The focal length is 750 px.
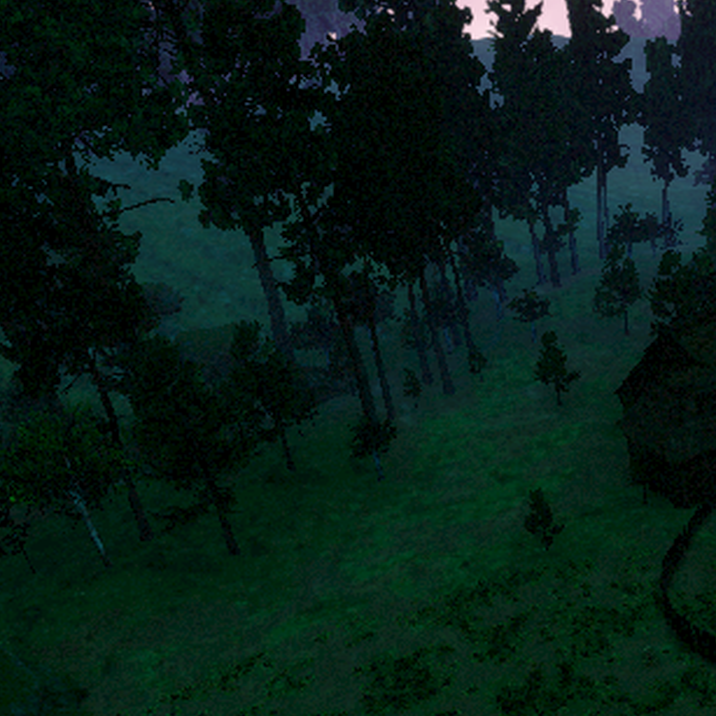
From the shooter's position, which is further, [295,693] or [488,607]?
[488,607]

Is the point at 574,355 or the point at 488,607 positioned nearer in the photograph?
the point at 488,607

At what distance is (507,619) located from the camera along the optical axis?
33281 mm

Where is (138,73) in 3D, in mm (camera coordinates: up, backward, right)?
(20626, -64390, -16288)

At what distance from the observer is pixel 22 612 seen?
4242 cm

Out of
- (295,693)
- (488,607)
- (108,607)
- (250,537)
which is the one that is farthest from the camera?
(250,537)

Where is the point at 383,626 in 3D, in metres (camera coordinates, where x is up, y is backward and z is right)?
(-13.60, -35.71, 1.31)

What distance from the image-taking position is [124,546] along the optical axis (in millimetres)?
48514

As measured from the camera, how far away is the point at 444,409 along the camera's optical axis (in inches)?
2658

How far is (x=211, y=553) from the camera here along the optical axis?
156 feet

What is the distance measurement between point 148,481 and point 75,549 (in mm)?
10829

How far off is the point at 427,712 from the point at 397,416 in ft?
128

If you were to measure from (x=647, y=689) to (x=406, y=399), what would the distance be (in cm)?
4775

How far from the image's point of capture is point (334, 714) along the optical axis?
2945cm

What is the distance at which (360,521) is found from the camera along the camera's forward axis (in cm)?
4929

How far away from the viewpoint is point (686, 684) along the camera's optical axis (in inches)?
940

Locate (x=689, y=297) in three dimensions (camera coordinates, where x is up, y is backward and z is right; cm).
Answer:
(484, -6510, 2903)

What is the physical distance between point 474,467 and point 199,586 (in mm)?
20872

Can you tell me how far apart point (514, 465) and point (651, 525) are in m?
14.0

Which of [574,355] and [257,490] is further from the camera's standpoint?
[574,355]

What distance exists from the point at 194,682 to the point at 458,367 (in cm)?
4812

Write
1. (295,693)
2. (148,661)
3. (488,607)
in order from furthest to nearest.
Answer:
(148,661) → (488,607) → (295,693)

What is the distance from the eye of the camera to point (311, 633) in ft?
121
